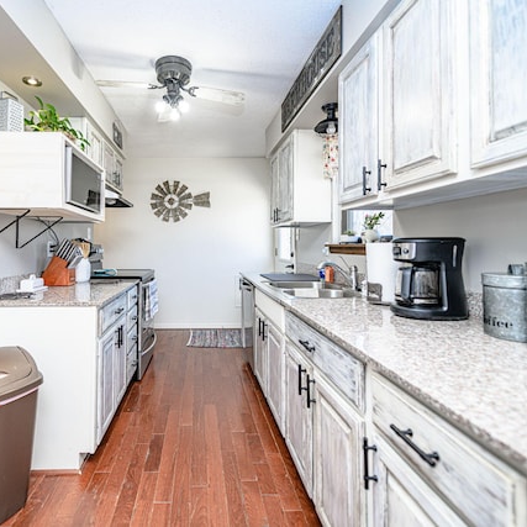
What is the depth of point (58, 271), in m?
2.514
